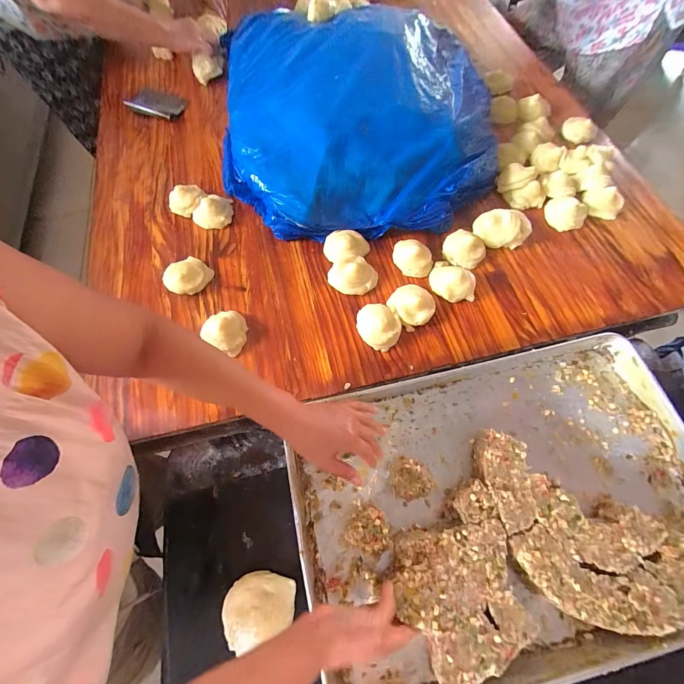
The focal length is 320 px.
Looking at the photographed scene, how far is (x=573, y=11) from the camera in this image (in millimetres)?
1001

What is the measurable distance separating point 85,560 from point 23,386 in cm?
14.8

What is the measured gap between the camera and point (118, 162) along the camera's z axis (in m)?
0.743

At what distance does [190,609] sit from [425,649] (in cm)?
33.9

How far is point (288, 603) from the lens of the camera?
0.432 m

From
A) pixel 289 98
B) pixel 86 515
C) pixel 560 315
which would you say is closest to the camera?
pixel 86 515

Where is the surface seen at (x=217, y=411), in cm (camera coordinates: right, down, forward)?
(-20.4, 11.4, 51.6)

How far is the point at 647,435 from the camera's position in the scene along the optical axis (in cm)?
51.3

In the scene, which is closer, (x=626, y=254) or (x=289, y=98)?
(x=626, y=254)

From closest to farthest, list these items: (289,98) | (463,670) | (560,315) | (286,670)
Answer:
(286,670) → (463,670) → (560,315) → (289,98)

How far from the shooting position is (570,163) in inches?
28.16

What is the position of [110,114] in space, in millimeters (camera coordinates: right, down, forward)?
(-596, -586, 811)

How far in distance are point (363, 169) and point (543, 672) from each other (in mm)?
808

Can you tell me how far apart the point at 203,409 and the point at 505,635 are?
512 millimetres

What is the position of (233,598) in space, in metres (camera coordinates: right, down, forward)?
(-0.151, 0.357, 0.439)

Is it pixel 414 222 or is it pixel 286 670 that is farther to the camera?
pixel 414 222

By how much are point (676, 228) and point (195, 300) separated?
1021 millimetres

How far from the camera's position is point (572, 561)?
1.377 feet

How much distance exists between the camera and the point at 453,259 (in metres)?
0.626

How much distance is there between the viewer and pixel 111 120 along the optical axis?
80.3cm

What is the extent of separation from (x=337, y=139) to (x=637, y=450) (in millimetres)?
777

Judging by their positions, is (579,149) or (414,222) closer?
(414,222)

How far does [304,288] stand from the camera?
607mm
